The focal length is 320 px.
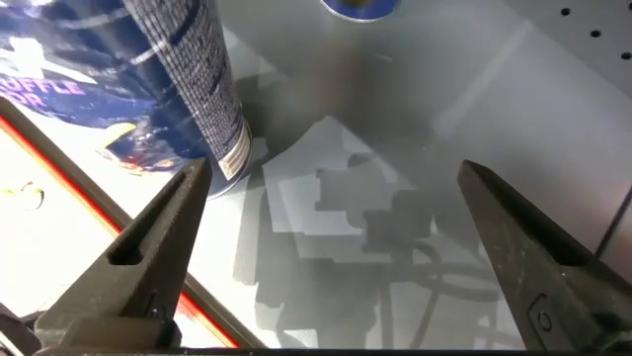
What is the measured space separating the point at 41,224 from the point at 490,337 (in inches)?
10.77

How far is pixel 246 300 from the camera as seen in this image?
0.18 meters

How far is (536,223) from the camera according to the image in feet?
0.29

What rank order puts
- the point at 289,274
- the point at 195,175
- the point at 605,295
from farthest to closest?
1. the point at 289,274
2. the point at 195,175
3. the point at 605,295

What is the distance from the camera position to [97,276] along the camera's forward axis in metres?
0.07

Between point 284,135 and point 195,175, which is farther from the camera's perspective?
point 284,135

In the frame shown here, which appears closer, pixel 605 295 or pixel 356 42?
pixel 605 295

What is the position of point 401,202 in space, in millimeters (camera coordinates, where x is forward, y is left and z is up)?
(216, -58, -16)

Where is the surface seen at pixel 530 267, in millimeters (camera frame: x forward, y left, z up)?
(83, -56, -23)

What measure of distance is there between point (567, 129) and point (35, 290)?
372 millimetres

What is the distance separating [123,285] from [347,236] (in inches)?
5.86

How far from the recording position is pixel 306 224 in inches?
7.94

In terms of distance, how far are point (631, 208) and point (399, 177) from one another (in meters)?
0.17

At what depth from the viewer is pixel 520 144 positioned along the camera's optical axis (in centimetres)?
24.2

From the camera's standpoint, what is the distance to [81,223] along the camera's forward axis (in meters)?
0.18

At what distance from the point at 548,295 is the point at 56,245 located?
22.7 centimetres

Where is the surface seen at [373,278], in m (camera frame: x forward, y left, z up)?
(0.199, -0.036, -0.062)

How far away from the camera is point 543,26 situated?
26.8 centimetres

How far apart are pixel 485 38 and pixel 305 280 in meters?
0.24

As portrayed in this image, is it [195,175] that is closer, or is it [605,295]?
[605,295]

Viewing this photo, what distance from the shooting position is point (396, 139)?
228 millimetres

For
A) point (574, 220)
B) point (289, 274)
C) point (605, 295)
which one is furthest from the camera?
point (574, 220)

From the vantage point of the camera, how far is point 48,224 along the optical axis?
18.3 centimetres
